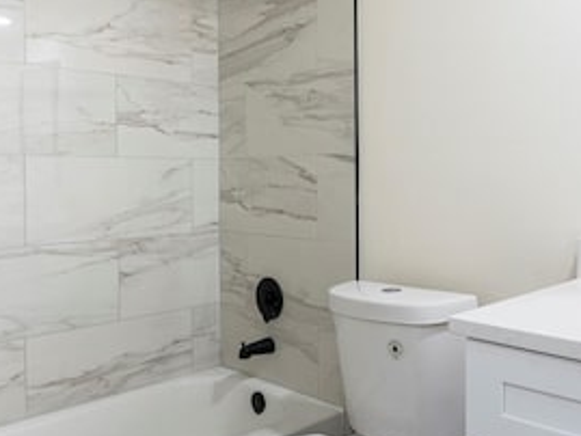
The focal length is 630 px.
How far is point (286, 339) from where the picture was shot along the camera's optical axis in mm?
2432

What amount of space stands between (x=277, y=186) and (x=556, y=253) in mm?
1152

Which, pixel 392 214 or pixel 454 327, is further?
pixel 392 214

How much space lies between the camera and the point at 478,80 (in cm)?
173

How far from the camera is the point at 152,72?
2.51m

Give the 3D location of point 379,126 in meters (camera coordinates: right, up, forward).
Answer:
(0.30, 0.30, 2.04)

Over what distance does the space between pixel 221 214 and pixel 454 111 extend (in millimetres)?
1223

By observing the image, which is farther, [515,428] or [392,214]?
[392,214]

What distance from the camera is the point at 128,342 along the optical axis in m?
2.51

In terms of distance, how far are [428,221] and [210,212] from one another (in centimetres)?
109

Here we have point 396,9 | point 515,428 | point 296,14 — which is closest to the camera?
point 515,428

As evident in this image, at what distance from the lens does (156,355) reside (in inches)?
102

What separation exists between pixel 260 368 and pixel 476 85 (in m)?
1.43

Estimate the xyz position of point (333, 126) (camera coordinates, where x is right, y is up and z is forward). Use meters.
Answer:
(0.16, 0.32, 2.19)

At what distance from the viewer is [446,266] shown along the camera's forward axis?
187 cm

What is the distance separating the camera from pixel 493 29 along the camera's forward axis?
5.51 feet

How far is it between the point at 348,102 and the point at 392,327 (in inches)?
32.1

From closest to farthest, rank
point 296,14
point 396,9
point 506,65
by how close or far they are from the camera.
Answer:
point 506,65
point 396,9
point 296,14

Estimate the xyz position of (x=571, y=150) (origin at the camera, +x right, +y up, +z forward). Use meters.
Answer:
(0.72, 0.17, 1.52)

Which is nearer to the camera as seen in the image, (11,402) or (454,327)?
(454,327)

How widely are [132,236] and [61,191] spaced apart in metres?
0.31

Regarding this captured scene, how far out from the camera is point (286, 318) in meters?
2.43

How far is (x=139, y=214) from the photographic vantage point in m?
2.52
